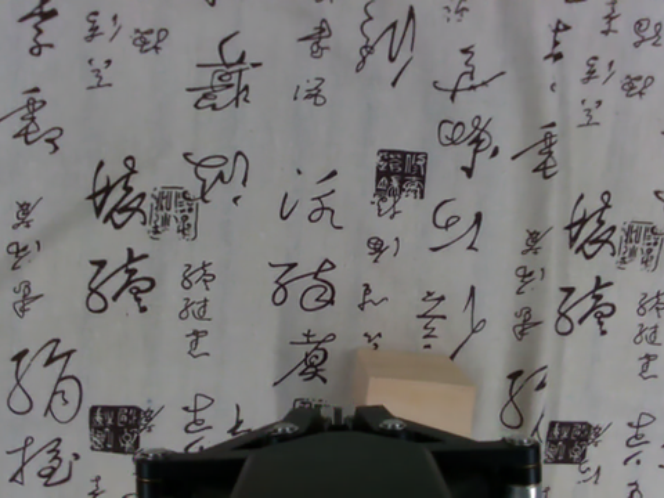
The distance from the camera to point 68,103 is 35.4 centimeters.
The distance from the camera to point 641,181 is 38.8 centimeters.
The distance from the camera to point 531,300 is 39.1 centimeters.
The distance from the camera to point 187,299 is 37.4 centimeters.
